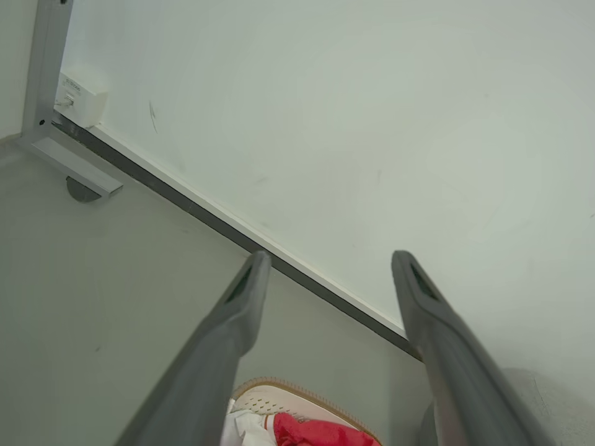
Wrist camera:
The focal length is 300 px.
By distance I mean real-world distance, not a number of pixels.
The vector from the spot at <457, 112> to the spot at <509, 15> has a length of 16 centimetres.
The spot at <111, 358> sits 49 centimetres from the camera.
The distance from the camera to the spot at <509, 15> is 47 centimetres.
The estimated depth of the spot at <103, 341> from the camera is 50 centimetres.
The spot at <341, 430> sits 45 centimetres from the camera.
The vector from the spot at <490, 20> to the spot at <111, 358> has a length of 83 centimetres.
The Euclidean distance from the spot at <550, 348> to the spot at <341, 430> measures 73 centimetres.
